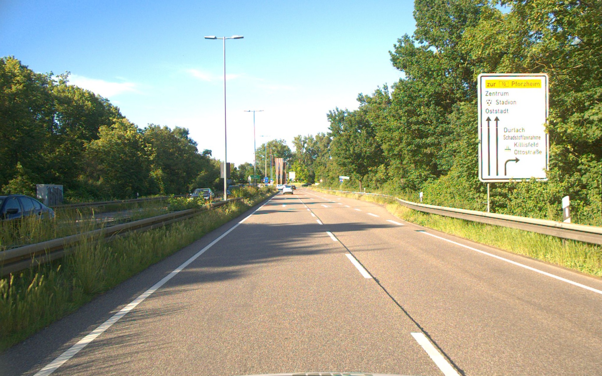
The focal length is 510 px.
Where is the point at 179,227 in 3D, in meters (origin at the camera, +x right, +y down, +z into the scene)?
(-3.39, 1.09, 13.59)

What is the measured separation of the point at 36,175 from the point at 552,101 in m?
32.1

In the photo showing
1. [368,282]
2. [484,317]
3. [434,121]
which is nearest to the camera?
[484,317]

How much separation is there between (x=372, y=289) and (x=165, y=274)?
3.55m

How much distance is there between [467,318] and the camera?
5969 millimetres

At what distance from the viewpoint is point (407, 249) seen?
480 inches

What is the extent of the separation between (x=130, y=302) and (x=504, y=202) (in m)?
13.6

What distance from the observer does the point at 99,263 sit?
7.37 meters

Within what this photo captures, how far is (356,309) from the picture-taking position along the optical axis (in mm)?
6468

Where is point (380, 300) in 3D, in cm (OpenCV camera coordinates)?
(99, 146, 670)

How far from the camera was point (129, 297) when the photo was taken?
6916 millimetres

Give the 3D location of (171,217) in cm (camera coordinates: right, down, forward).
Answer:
(-401, 91, 1504)

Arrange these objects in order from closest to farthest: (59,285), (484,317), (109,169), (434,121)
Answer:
(484,317) < (59,285) < (434,121) < (109,169)

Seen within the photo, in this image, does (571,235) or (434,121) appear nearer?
(571,235)

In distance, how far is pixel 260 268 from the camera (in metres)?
9.32

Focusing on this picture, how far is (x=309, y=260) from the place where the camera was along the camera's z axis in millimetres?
10457

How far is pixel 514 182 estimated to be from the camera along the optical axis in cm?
1614

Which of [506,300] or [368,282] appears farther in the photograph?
[368,282]

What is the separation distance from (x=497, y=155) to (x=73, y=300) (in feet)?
42.9

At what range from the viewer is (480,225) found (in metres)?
14.1

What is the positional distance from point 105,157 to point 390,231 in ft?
158

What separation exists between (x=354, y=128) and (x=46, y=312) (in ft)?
204

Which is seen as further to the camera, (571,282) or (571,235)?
(571,235)
